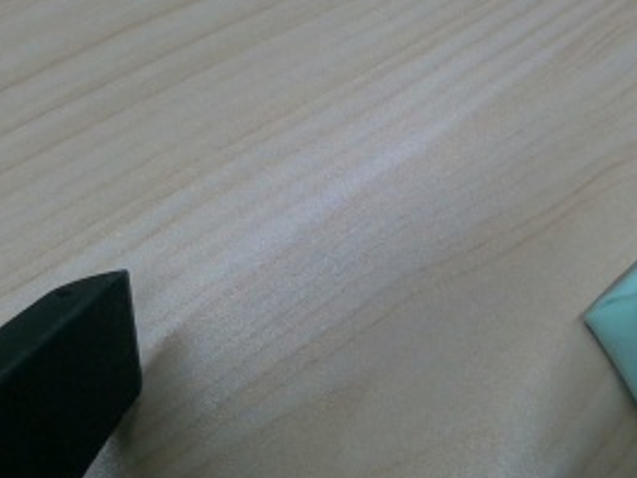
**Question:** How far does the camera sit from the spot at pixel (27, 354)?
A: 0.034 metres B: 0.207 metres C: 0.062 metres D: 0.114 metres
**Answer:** C

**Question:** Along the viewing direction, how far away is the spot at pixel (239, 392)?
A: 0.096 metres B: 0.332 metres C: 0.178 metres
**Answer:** A

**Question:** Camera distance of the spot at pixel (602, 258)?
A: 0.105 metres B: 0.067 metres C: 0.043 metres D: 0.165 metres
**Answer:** A

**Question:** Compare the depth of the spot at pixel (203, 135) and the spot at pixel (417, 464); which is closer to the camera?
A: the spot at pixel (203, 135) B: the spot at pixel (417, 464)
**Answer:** B

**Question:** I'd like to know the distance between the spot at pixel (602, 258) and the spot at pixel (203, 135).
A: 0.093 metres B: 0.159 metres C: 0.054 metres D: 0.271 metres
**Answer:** A

